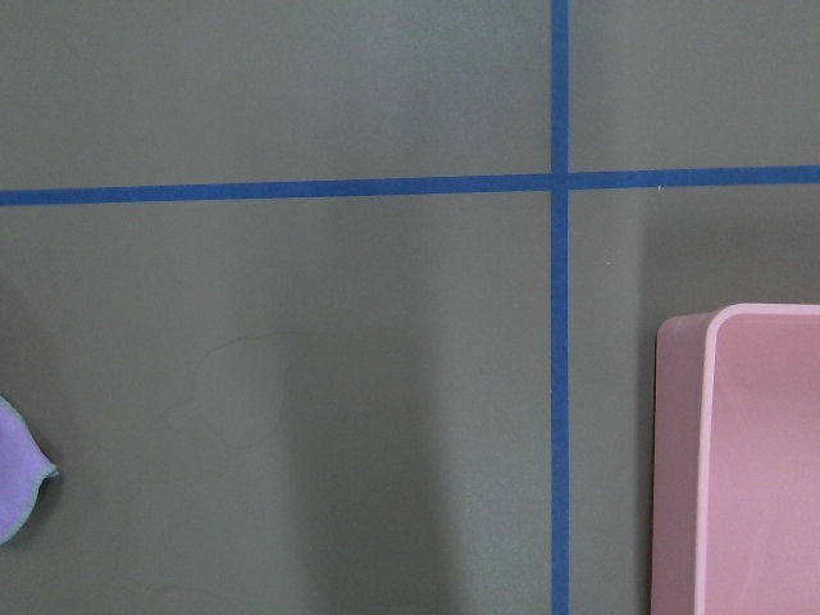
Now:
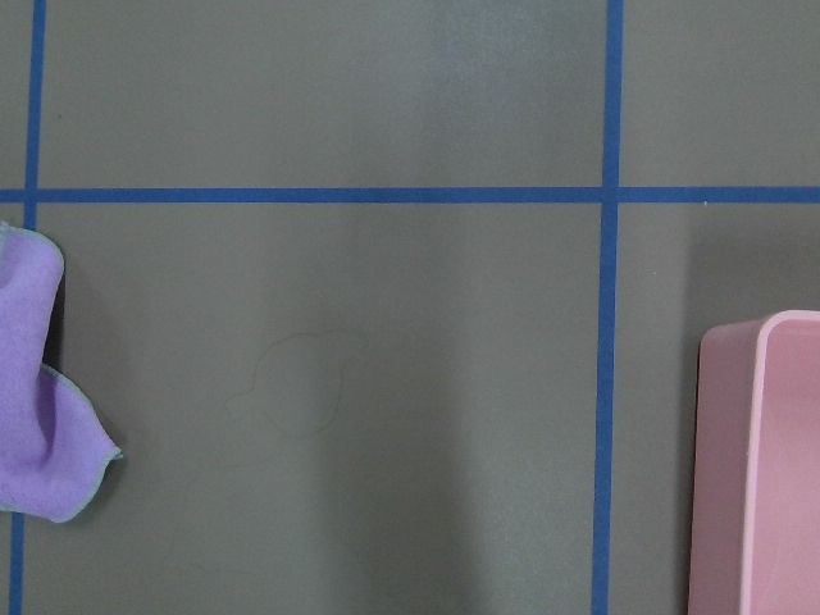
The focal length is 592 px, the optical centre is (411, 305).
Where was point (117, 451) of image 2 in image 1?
[51, 468]
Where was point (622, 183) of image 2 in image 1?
[571, 169]
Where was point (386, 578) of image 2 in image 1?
[339, 590]
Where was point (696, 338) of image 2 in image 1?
[653, 330]
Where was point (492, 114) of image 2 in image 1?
[434, 99]
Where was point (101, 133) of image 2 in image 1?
[21, 131]
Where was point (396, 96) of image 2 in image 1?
[332, 83]
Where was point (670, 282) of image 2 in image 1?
[624, 272]
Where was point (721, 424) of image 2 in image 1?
[676, 422]
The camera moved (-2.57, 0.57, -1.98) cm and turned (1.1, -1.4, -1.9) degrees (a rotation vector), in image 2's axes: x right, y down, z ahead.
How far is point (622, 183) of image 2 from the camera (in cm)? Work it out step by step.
In image 1: (571, 169)
Lens distortion: small
Corrected for the turn = (571, 169) rotated by (-1.1, 1.4, 1.9) degrees = (590, 186)
Shift in x = 590 - 622 = -32 px
Pixels from centre = 590 - 411 = 179 px
Depth = (focal length * move right - pixels from centre * move ahead) / shift = (592 * (-2.57) - 179 * (-1.98)) / (-32) = (-1521.44 - (-354.42)) / (-32) = -1167.02 / (-32) = 36.5 cm
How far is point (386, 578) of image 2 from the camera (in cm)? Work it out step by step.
In image 1: (339, 590)
Lens distortion: small
Corrected for the turn = (339, 590) rotated by (-1.1, 1.4, 1.9) degrees = (343, 601)
Shift in x = 343 - 386 = -43 px
Pixels from centre = 343 - 411 = -68 px
Depth = (focal length * move right - pixels from centre * move ahead) / shift = (592 * (-2.57) - (-68) * (-1.98)) / (-43) = (-1521.44 - 134.64) / (-43) = -1656.08 / (-43) = 38.5 cm
